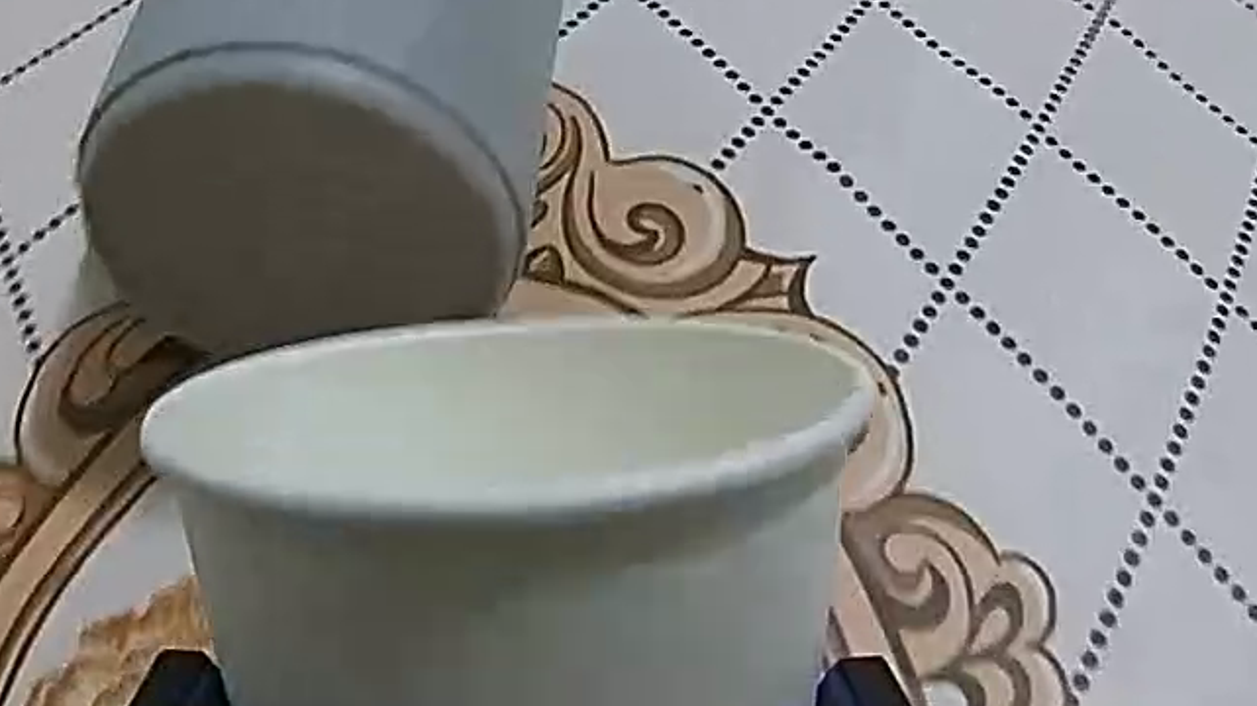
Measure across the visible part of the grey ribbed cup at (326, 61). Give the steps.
Physical span ≈ 7.3 cm
Edges: (126, 31), (546, 94)
Span in the image = √((546 - 126)² + (94 - 31)²) = 425 px
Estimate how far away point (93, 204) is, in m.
0.195
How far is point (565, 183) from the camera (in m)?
0.265
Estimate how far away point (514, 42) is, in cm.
20.7
